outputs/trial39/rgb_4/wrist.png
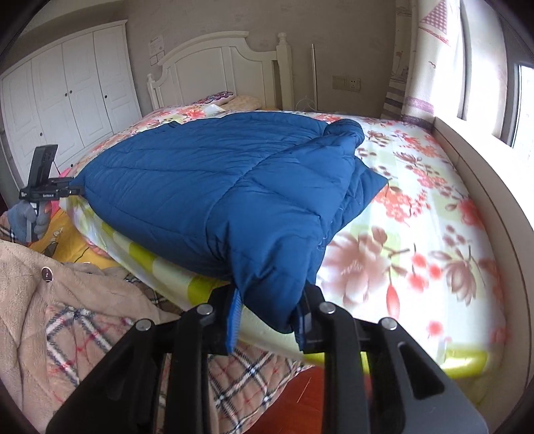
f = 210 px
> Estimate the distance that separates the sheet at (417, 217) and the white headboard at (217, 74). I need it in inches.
66.3 inches
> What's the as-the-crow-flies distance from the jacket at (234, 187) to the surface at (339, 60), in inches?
53.2 inches
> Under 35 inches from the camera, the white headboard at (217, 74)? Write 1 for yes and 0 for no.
0
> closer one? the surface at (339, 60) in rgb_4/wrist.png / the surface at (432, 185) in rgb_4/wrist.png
the surface at (432, 185) in rgb_4/wrist.png
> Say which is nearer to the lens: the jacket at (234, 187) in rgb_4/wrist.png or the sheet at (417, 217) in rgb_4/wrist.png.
the jacket
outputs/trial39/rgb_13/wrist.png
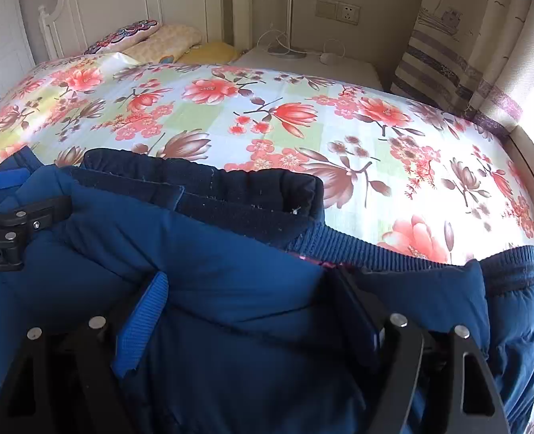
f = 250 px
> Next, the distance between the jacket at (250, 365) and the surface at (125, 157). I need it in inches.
7.7 inches
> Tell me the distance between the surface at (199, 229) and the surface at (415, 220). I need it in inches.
7.3 inches
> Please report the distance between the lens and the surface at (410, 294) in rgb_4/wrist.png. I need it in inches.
5.4 inches
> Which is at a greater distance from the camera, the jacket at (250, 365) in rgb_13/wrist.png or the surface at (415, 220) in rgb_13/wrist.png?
the surface at (415, 220) in rgb_13/wrist.png
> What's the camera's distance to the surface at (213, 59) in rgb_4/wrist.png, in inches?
47.8 inches
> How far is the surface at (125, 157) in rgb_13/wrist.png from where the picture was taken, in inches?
7.6 inches
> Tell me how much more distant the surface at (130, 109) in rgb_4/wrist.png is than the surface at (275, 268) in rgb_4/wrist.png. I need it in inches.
71.3 inches
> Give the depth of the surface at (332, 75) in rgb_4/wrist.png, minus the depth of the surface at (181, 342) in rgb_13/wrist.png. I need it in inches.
36.7 inches
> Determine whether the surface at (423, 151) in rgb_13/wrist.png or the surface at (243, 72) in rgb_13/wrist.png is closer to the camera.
the surface at (423, 151) in rgb_13/wrist.png
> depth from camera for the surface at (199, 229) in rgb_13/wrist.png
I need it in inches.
4.9 inches
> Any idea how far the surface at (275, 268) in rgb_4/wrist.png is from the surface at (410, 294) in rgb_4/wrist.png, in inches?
5.2 inches
